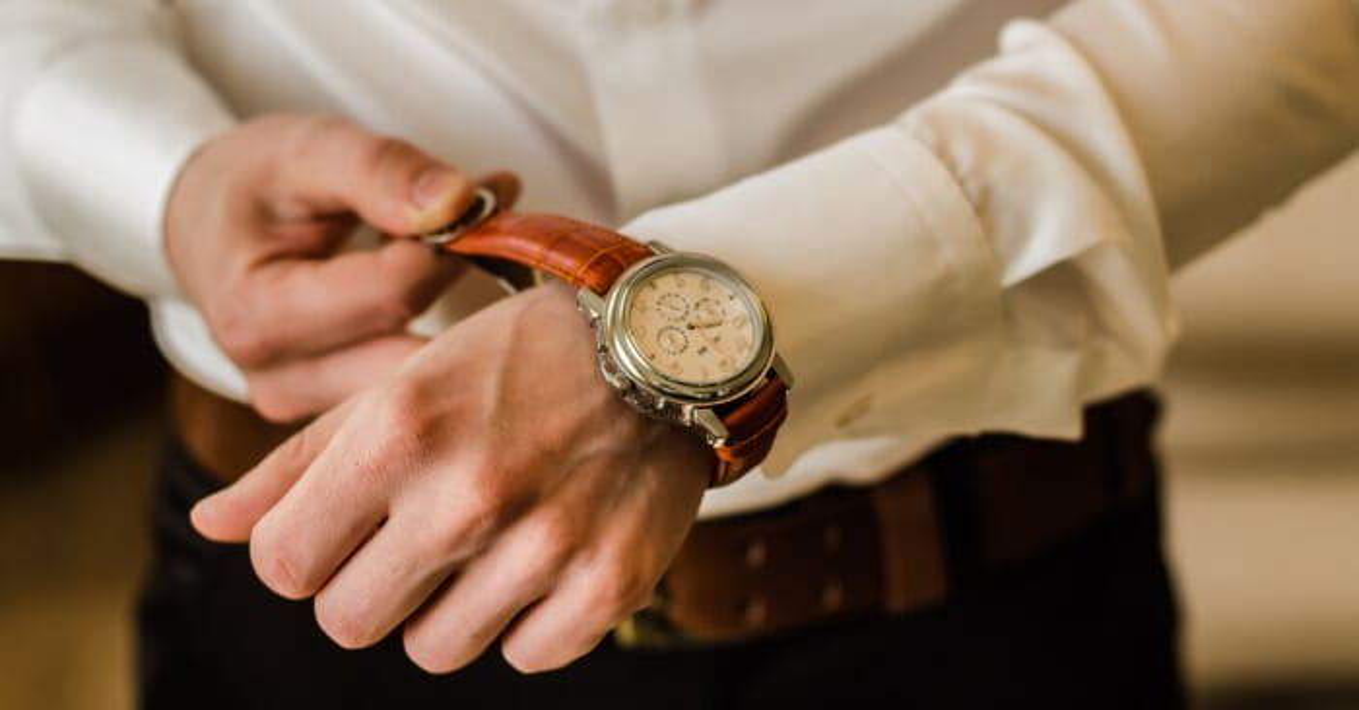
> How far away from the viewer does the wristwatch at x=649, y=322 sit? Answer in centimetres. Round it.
47 centimetres
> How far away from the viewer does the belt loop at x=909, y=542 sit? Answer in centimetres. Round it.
63 centimetres
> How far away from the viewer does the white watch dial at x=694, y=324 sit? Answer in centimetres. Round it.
48 centimetres
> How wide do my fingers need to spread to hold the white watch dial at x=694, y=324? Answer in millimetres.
30 millimetres
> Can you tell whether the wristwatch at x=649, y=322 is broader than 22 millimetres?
Yes
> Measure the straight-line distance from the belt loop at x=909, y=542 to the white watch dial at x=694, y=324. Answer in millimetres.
175 millimetres
